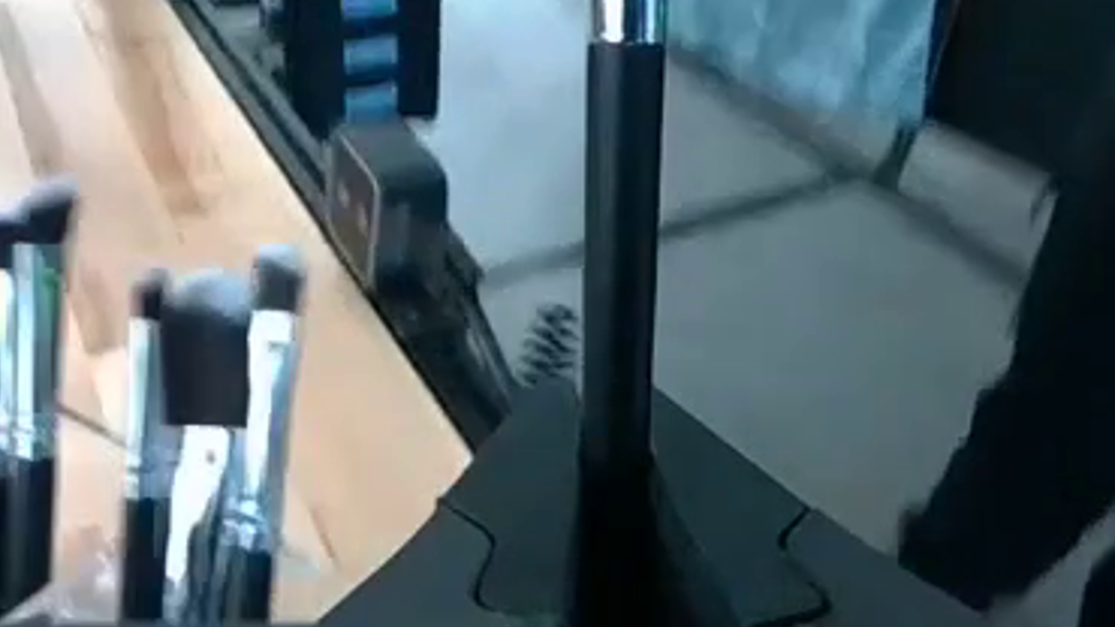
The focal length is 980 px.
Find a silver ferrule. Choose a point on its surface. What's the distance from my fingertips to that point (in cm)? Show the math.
Where the fingertips would meet: at (609, 434), depth ≈ 11.0 cm
Silver ferrule: at (34, 257), depth ≈ 18.3 cm
Ahead = object depth - fingertip depth = 18.3 - 11.0 = 7.3 cm
Right of the fingertips ≈ -10.1 cm
Down from the fingertips ≈ -2.0 cm
Distance = √(ahead² + right² + down²) = √(7.3² + (-10.1)² + (-2.0)²) = 12.6 cm
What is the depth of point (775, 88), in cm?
241.4
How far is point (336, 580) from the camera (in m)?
0.26
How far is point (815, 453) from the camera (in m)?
1.46
